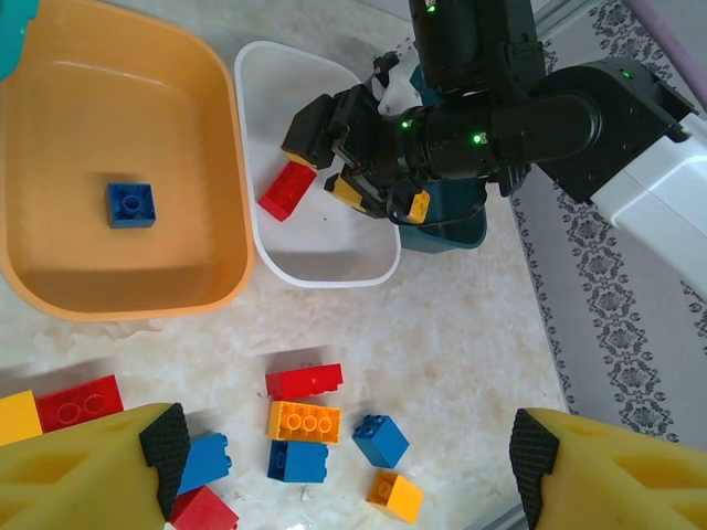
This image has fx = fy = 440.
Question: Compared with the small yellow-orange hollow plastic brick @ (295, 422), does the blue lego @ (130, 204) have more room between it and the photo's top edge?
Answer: no

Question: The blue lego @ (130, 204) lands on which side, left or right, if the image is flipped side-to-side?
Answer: right

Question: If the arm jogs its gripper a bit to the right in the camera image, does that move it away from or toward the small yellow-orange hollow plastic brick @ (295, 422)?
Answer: away from

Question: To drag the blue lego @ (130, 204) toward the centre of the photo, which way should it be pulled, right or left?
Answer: right

